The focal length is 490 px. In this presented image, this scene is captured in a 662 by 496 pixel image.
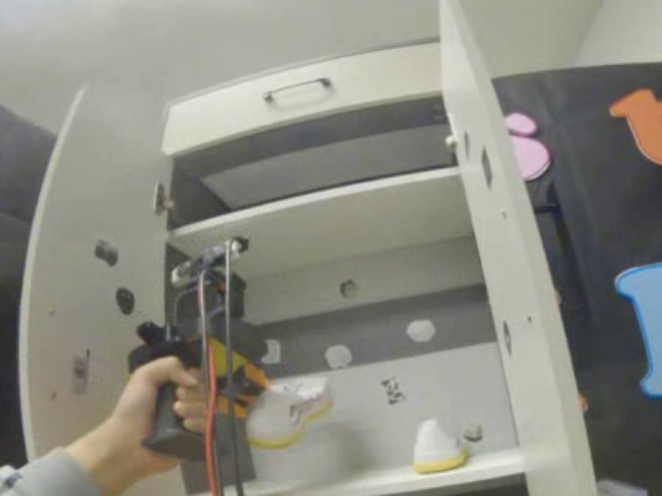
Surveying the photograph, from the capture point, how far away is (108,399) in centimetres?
49.2

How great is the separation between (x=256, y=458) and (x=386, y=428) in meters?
0.275

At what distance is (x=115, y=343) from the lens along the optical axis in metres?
0.548

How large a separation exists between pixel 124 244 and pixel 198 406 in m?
0.319

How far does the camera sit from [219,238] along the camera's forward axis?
0.807 meters

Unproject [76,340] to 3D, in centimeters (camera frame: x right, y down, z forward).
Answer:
(-29.8, 9.6, 47.4)

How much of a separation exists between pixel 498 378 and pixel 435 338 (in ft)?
0.481

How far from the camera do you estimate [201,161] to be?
85.4 cm

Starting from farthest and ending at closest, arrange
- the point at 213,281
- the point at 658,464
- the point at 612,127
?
the point at 612,127 > the point at 658,464 > the point at 213,281

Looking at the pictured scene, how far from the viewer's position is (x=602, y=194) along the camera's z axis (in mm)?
940

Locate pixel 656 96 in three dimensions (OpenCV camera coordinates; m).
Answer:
(0.812, -0.519, 0.994)

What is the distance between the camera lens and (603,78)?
3.546ft

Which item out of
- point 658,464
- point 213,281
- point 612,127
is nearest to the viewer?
point 213,281

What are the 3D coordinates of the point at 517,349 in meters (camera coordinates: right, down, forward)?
(0.165, 0.101, 0.386)

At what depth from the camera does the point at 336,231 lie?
0.845 metres

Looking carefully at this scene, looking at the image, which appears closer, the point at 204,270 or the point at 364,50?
the point at 204,270

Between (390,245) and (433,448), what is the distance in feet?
1.623

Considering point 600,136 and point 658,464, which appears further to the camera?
point 600,136

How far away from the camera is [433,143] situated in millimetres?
885

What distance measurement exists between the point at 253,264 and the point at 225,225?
19.1 centimetres

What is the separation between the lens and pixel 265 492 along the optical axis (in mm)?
560

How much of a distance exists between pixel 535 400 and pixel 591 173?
2.766 feet

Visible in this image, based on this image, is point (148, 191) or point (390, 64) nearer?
point (148, 191)
